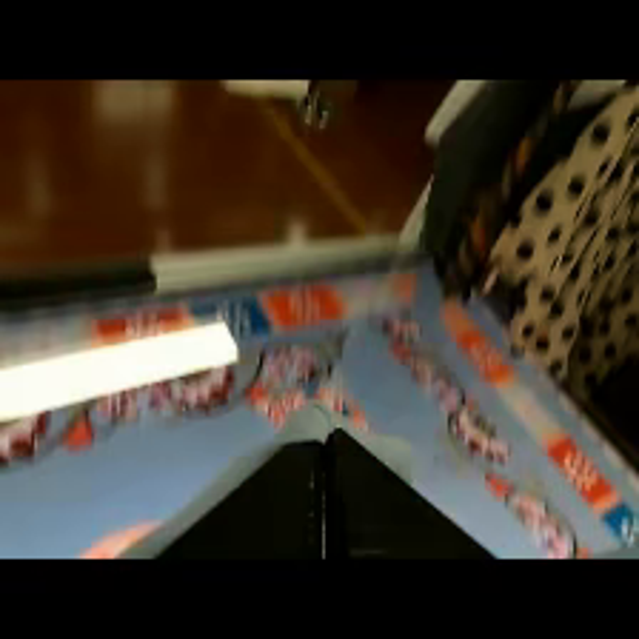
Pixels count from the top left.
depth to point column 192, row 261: 111.0 cm
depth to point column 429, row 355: 115.2 cm
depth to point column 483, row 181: 111.5 cm
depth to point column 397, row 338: 115.9 cm
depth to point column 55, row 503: 76.0 cm
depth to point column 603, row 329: 124.8 cm
